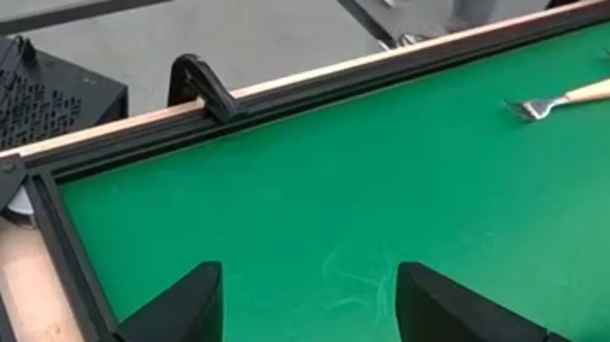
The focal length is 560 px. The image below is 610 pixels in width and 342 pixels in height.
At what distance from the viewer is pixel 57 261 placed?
34.0cm

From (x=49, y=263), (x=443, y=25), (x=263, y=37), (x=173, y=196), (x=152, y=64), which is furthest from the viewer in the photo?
(x=443, y=25)

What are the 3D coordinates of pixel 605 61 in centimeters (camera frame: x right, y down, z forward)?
(33.7, -12.3, 66.1)

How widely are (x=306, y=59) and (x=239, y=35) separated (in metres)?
0.25

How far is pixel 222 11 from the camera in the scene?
199.4 centimetres

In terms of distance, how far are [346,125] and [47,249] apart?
0.886 feet

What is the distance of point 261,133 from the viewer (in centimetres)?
47.1

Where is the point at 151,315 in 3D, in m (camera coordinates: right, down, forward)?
(-0.022, 0.021, 0.078)

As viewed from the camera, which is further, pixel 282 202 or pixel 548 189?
pixel 548 189

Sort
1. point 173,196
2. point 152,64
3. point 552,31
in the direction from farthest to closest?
point 152,64, point 552,31, point 173,196

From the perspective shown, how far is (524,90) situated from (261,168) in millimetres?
305

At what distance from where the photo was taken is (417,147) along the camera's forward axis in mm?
504

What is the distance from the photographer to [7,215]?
1.188ft

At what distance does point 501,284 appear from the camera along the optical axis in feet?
1.41

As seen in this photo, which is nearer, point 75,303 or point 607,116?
point 75,303

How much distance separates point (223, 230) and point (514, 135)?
30.0cm

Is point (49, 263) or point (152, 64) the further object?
point (152, 64)

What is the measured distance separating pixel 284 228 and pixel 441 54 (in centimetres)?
27.7

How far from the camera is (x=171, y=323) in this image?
0.07 m

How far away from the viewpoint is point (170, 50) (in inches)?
70.79

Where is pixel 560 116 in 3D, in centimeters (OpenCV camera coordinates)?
(25.1, -5.3, 57.7)

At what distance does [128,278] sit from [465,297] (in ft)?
1.02

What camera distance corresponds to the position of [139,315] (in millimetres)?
78
